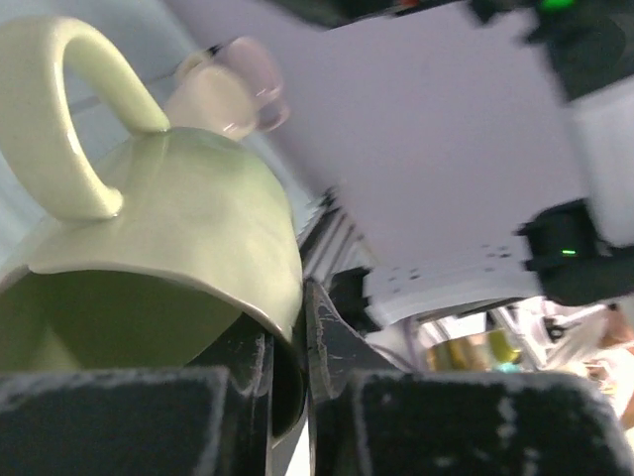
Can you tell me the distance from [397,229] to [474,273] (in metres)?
0.398

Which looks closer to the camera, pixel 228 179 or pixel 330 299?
pixel 228 179

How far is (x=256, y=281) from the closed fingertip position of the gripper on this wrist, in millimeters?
55

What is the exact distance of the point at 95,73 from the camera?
4.02 inches

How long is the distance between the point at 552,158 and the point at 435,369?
47.9 cm

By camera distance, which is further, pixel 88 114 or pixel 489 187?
pixel 489 187

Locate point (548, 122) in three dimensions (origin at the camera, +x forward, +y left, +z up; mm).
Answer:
(683, -365, 183)

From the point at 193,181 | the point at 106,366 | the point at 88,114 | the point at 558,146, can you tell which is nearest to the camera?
the point at 193,181

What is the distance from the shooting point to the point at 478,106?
700mm

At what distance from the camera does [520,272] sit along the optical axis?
455 millimetres

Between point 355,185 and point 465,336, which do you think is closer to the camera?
point 355,185

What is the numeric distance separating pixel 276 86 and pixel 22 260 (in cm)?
57.7

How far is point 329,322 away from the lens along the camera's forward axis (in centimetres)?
10.1

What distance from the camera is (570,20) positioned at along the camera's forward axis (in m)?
0.264

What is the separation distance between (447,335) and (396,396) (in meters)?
1.030

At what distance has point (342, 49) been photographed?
2.344 ft

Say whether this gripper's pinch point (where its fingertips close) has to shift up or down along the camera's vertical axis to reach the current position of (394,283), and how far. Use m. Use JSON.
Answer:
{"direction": "down", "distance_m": 0.038}

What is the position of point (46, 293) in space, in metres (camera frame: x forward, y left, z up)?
(0.122, 0.080, -0.016)

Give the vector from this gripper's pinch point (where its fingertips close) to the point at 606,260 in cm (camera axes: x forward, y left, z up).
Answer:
(25.5, -27.8, -0.3)

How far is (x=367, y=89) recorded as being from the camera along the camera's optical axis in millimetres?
740

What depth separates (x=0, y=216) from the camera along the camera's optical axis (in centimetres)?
39.6

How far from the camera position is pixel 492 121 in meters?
0.705

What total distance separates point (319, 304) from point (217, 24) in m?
0.774

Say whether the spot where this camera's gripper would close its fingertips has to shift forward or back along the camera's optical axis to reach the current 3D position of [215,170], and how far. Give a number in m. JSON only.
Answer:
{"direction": "back", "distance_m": 0.033}

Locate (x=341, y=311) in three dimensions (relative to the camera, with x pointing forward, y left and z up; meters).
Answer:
(0.548, -0.031, -0.095)

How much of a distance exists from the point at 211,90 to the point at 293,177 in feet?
1.033

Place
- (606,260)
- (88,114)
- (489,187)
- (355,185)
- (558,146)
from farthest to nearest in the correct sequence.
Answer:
(355,185)
(489,187)
(558,146)
(88,114)
(606,260)
